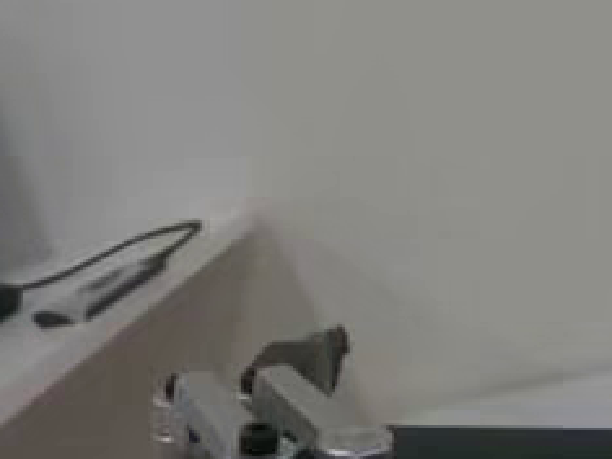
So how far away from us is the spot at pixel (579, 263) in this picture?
0.654 m
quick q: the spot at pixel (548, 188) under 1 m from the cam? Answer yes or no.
yes
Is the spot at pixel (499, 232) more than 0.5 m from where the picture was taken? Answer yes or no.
yes
